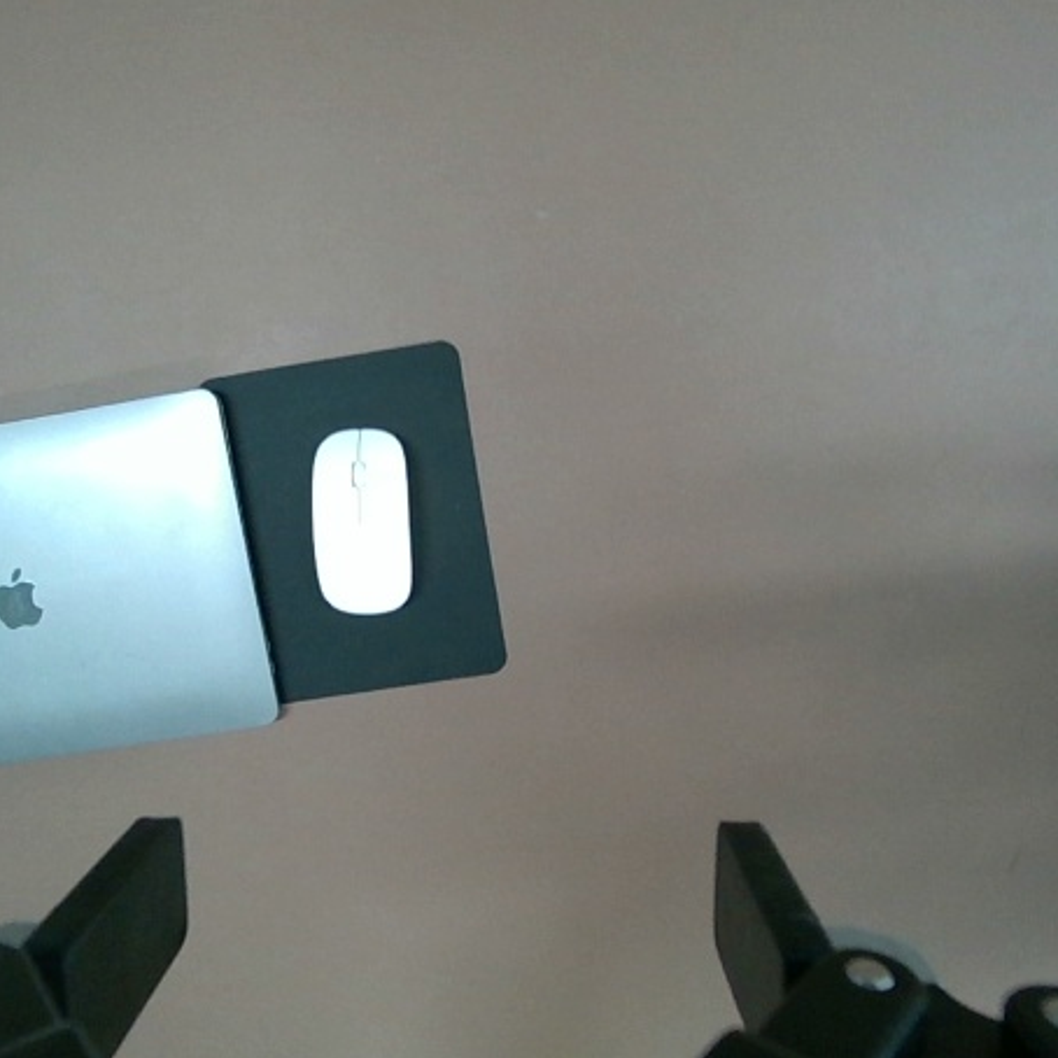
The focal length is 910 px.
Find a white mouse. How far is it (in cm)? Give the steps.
Position in the image: (362, 495)
Opposite edges: (362, 429), (362, 614)
Apparent span = 614 - 429 = 185 px
Real span ≈ 11.2 cm
Distance = focal length * real span / apparent span = 910 * 11.2 / 185 = 55.1 cm
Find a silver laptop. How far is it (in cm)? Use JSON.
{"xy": [29, 588], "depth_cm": 55.8}
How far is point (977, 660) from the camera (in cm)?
56.4
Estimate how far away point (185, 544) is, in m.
0.553
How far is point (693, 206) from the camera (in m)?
0.536
